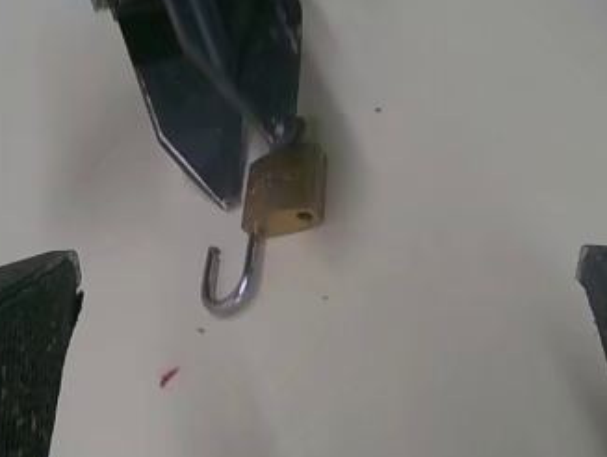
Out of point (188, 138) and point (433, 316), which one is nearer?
point (433, 316)

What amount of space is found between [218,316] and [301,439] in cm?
4.2

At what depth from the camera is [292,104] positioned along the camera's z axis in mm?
171

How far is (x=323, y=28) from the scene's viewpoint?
224 millimetres

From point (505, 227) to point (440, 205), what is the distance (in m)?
0.02

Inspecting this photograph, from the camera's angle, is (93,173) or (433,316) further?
(93,173)

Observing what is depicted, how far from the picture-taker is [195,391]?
18.0 cm

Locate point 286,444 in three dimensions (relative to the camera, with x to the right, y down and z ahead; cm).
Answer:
(-0.4, 4.7, 16.0)

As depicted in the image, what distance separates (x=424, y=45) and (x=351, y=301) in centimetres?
7.6

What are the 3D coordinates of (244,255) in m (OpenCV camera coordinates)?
(-0.016, 0.007, 0.193)

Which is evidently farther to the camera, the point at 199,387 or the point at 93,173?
the point at 93,173

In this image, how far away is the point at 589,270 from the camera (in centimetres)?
10.0

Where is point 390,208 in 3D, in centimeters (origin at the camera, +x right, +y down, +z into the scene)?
(2.1, -0.5, 17.7)

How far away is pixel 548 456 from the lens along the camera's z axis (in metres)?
0.13

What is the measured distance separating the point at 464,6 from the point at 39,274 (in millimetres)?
151

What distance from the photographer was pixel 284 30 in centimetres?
17.0

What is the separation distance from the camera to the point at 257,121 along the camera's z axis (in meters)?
0.17

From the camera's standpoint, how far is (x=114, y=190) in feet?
0.76

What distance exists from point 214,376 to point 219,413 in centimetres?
1.0

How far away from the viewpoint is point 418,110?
188 millimetres

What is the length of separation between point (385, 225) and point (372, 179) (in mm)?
14
